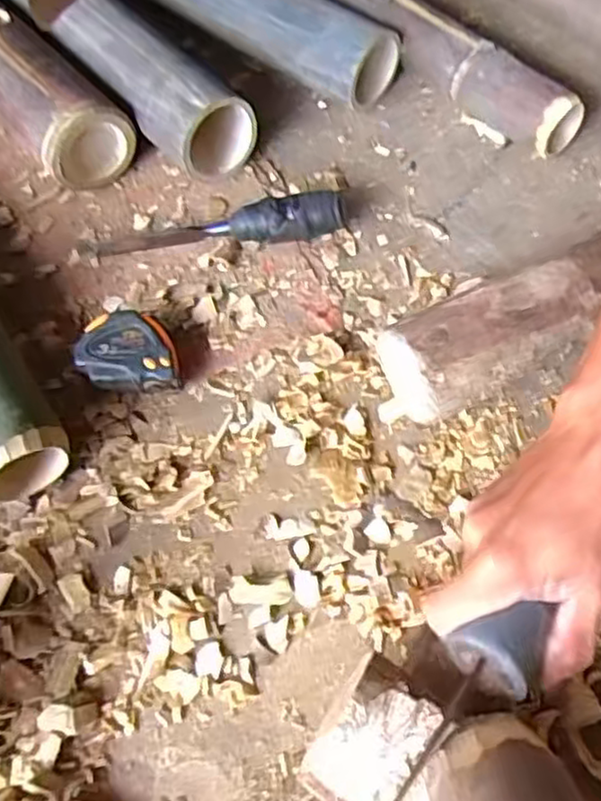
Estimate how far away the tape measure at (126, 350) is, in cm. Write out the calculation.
Opposite edges: (73, 355), (177, 355)
Real size ~ 7.7 cm
Size in the image = 177 - 73 = 104 px
Focal length ~ 710 px
Distance from the camera = focal length * real size / size in the image = 710 * 7.7 / 104 = 52.6 cm
